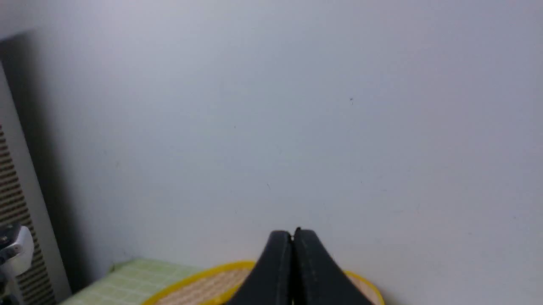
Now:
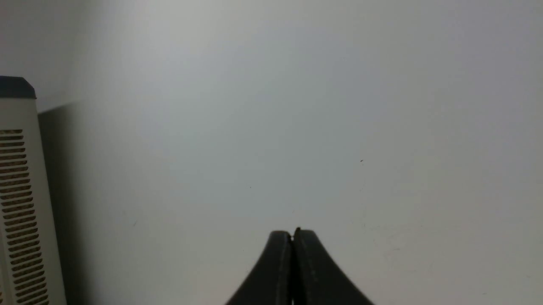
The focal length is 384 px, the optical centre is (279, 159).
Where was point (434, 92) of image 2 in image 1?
[433, 26]
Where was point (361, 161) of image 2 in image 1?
[351, 101]
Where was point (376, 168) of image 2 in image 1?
[367, 109]
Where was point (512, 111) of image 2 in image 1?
[514, 48]
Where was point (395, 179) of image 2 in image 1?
[386, 120]
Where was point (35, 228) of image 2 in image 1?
[13, 170]
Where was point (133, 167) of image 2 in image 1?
[109, 106]
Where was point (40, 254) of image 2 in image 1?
[21, 196]
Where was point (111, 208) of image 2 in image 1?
[90, 148]
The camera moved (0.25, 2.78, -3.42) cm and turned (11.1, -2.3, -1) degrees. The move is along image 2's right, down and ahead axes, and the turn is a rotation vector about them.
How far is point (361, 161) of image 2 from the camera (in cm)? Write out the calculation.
In image 1: (351, 101)
Lens distortion: small
With the camera's turn undone = (351, 101) rotated by (-11.1, 2.3, 1) degrees = (367, 177)
Disparity in y = 177 - 161 = 16 px
Pixels from centre = 177 - 159 = 18 px
Depth = (focal length * move down - pixels from centre * move ahead) / disparity = (384 * 2.78 - 18 * (-3.42)) / 16 = (1067.52 - (-61.56)) / 16 = 1129.08 / 16 = 70.6 cm
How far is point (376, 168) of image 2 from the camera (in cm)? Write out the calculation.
In image 1: (367, 109)
Lens distortion: small
With the camera's turn undone = (367, 109) rotated by (-11.1, 2.3, 1) degrees = (383, 185)
Disparity in y = 185 - 168 = 17 px
Pixels from centre = 185 - 159 = 26 px
Depth = (focal length * move down - pixels from centre * move ahead) / disparity = (384 * 2.78 - 26 * (-3.42)) / 17 = (1067.52 - (-88.92)) / 17 = 1156.44 / 17 = 68.0 cm
